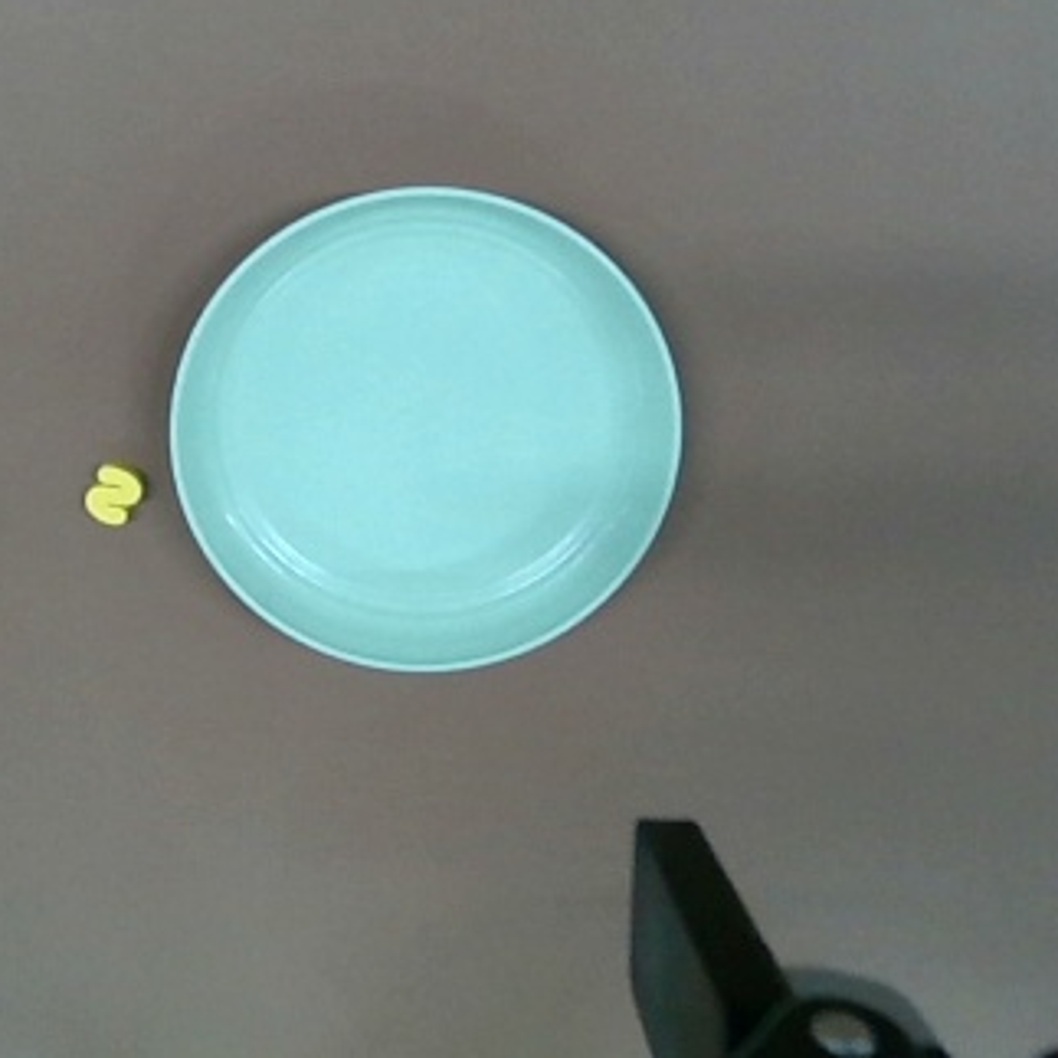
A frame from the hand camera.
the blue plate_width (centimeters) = 19.8
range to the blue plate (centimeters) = 51.0
